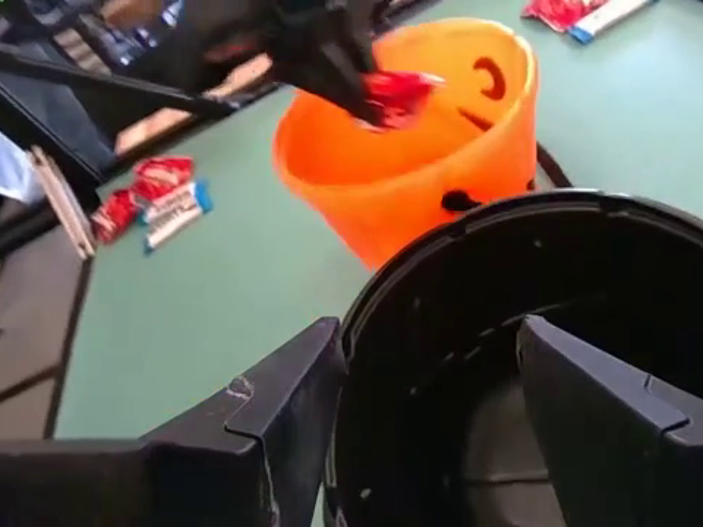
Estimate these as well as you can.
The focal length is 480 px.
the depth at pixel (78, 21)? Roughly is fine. 1687 mm
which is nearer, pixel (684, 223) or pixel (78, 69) Pixel (684, 223)
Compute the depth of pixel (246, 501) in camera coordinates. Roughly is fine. 54 mm
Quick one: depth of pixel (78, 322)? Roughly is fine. 561 mm
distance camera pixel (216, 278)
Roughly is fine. 498 mm
